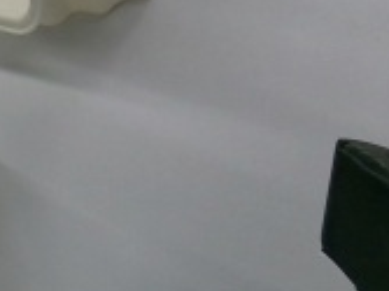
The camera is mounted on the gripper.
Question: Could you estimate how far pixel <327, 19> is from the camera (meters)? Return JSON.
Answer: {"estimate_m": 0.205}

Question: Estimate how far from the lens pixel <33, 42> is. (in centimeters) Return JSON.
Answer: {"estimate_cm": 21.0}

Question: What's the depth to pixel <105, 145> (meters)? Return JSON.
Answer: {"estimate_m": 0.186}

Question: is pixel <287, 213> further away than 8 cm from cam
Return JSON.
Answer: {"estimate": true}

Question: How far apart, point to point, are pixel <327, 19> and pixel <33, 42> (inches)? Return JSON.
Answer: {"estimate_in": 4.7}

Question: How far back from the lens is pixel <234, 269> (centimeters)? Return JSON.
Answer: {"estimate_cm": 16.4}

